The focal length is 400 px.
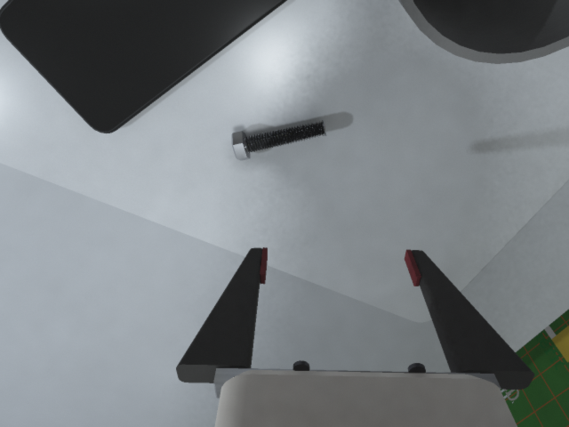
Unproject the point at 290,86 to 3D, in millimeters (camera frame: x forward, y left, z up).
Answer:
(224, -3, 72)

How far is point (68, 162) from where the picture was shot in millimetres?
251

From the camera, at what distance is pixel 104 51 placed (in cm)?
20.8

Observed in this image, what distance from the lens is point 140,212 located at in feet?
0.885

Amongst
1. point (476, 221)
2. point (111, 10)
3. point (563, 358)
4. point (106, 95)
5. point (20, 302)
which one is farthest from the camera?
point (563, 358)

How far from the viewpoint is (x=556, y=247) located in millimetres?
279

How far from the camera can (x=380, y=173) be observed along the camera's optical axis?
9.86 inches

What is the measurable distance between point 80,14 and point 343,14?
0.437 ft

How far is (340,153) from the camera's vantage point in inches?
9.61

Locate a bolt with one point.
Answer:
(273, 139)

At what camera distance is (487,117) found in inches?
9.08

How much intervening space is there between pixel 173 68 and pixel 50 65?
0.218ft

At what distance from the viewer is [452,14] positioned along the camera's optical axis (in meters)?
0.163

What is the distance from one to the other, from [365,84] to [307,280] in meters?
0.149

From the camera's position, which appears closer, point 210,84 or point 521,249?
point 210,84

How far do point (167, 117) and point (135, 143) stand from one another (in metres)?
0.028

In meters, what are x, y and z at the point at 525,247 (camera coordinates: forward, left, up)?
(0.279, -0.170, -0.024)

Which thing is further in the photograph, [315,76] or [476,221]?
[476,221]
